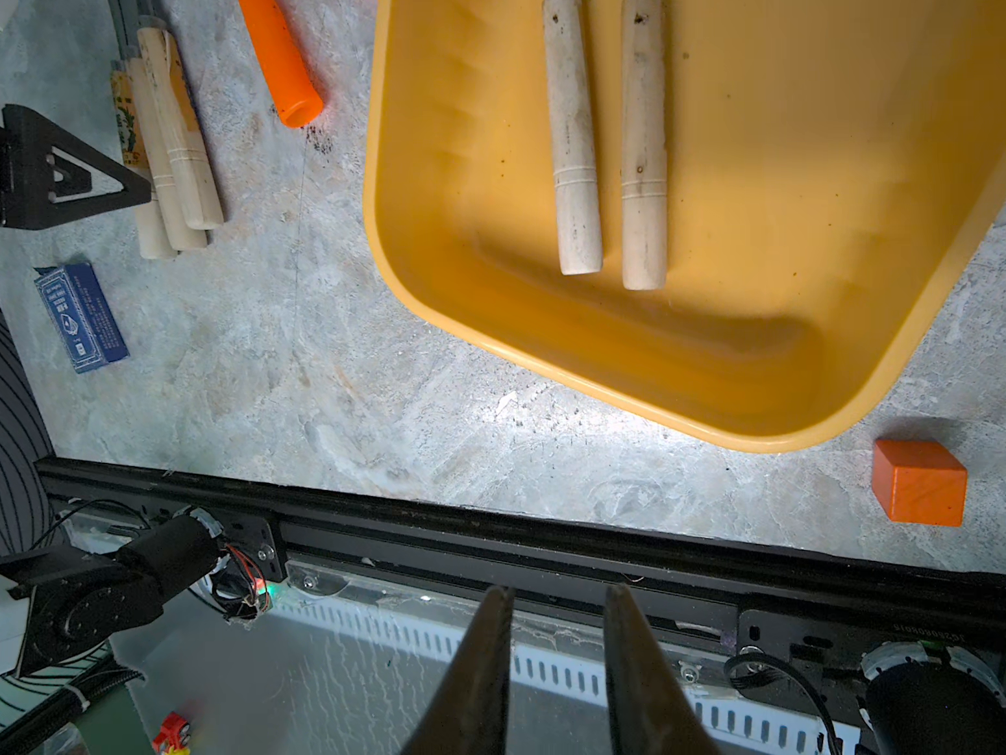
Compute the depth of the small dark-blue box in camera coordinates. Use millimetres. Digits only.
413

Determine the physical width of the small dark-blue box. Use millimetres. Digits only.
54

